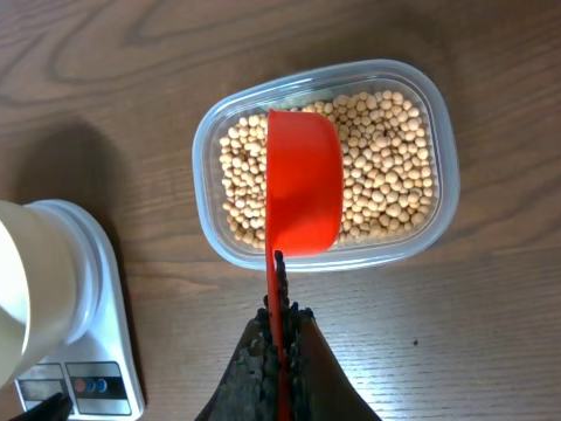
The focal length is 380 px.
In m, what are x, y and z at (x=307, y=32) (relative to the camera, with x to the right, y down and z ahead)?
(0.021, -0.141, 0.298)

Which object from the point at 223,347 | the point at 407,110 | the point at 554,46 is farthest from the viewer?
the point at 223,347

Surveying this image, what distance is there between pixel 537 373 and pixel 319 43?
0.282 meters

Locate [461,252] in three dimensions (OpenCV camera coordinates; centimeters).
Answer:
(12.7, 2.9, 27.1)

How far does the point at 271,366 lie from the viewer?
0.069 meters

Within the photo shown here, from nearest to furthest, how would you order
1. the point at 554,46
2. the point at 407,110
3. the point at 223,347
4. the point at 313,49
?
the point at 407,110, the point at 554,46, the point at 313,49, the point at 223,347

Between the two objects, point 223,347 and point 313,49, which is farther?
point 223,347

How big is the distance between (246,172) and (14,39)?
340 mm

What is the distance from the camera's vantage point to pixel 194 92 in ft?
1.091

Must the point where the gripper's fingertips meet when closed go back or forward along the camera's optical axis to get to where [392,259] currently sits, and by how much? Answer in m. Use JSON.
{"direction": "forward", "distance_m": 0.122}

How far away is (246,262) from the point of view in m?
0.246

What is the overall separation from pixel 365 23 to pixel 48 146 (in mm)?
333

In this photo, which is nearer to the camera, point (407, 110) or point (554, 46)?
point (407, 110)

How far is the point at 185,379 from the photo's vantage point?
347 millimetres

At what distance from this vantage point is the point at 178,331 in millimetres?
348

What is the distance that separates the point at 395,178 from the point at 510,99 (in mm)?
108

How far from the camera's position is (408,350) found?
0.285 meters

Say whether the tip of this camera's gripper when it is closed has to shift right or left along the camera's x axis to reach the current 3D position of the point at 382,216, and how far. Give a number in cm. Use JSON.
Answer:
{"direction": "right", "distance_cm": 6.6}

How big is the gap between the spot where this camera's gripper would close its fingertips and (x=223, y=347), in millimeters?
259

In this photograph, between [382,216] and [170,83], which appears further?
[170,83]

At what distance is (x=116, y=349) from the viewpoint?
345mm

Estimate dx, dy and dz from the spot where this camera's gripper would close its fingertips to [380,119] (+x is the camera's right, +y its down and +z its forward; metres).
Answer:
(0.064, -0.090, 0.139)

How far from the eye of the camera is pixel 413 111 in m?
0.223

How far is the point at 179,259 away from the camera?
0.344 meters

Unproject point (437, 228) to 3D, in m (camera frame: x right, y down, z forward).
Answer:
(0.086, 0.010, 0.210)

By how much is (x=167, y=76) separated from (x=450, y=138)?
250 mm

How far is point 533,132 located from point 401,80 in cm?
11.0
